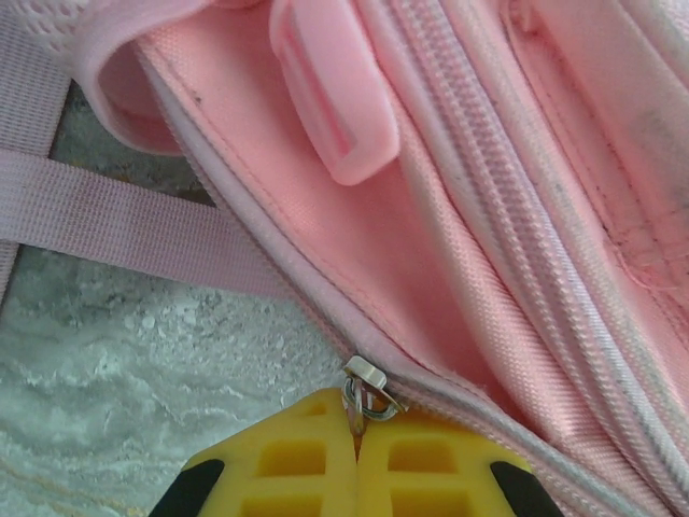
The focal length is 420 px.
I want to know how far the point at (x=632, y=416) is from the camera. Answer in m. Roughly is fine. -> The point at (x=632, y=416) sits about 0.08 m away.
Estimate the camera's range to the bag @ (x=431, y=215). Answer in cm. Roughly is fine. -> That's 8 cm.
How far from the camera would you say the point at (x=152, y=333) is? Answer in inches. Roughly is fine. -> It's roughly 5 in from the lens.
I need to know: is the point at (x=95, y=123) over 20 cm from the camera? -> no
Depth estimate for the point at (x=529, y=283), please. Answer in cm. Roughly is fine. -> Around 8 cm.
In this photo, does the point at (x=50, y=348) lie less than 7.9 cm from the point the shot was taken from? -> no
